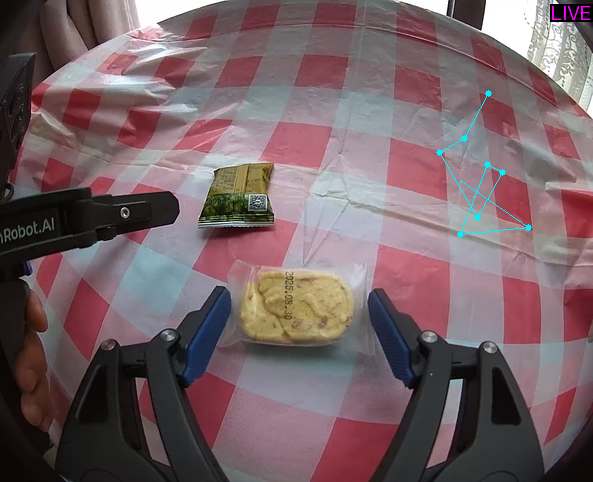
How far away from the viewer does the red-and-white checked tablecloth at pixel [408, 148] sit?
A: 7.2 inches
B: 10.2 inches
A
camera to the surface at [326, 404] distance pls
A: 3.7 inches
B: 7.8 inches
A
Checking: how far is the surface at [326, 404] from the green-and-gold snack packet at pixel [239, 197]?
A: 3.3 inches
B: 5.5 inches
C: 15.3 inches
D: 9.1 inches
B
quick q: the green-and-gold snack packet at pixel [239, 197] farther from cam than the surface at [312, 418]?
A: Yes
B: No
A
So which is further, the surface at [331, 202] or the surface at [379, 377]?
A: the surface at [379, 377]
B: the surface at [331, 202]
B
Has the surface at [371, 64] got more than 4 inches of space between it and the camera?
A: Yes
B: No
A
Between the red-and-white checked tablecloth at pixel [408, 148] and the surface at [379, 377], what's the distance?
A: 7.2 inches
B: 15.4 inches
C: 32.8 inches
A
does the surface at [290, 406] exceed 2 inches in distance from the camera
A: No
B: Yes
B
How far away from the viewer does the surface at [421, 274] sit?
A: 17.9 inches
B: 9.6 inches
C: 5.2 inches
C
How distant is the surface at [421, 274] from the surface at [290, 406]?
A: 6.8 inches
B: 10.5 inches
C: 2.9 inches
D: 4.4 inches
D
